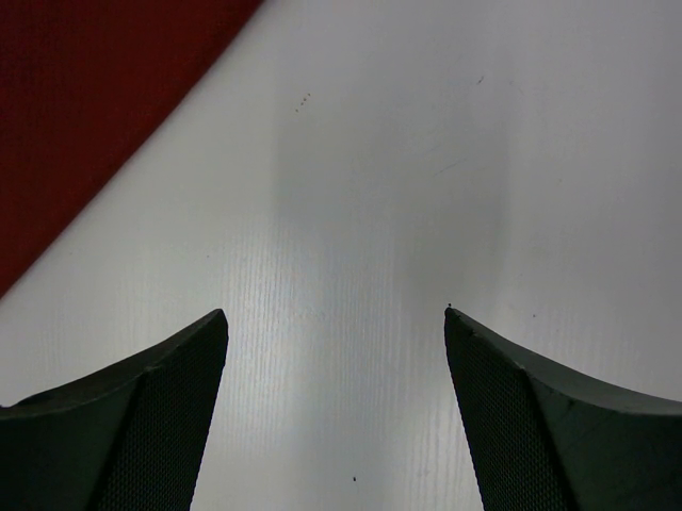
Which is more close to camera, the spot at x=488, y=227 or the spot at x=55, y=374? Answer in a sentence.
Of the two, the spot at x=488, y=227 and the spot at x=55, y=374, the one nearest the camera is the spot at x=488, y=227.
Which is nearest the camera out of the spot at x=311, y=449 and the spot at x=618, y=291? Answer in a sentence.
Comparing how far the spot at x=311, y=449 and the spot at x=618, y=291 are from the camera, the nearer is the spot at x=618, y=291.
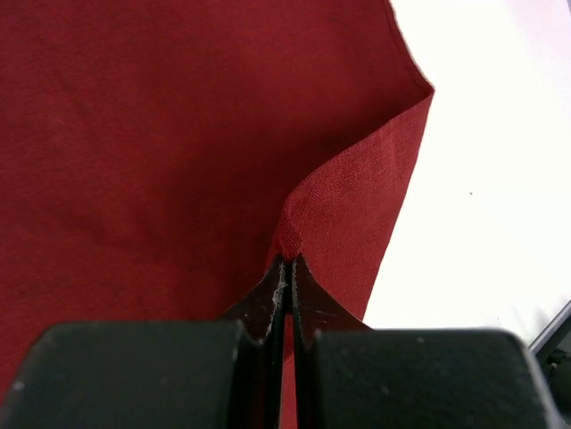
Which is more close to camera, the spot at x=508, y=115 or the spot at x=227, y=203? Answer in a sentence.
Of the two, the spot at x=508, y=115 and the spot at x=227, y=203, the one nearest the camera is the spot at x=227, y=203.
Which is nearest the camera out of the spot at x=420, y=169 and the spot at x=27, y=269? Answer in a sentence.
Comparing how far the spot at x=420, y=169 and the spot at x=27, y=269 are from the camera, the nearer is the spot at x=27, y=269.
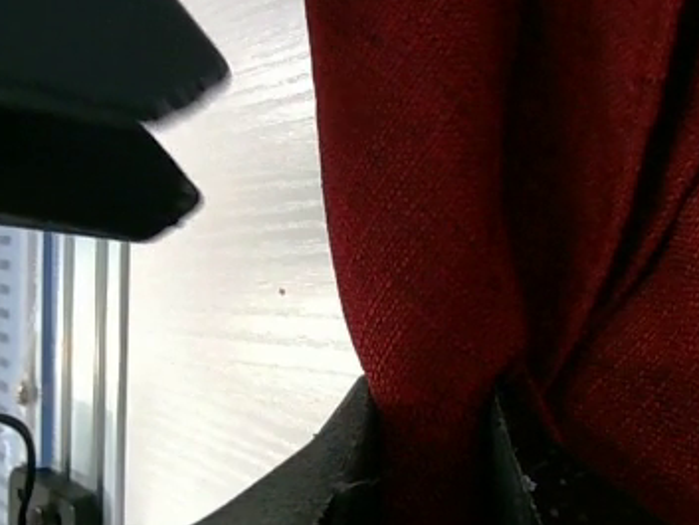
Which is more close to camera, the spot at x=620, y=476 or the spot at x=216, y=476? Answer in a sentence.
Of the two, the spot at x=620, y=476 and the spot at x=216, y=476, the one nearest the camera is the spot at x=620, y=476.
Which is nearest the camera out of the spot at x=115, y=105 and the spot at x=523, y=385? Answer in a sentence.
Comparing how far the spot at x=115, y=105 and the spot at x=523, y=385 are from the camera, the nearer is the spot at x=115, y=105.
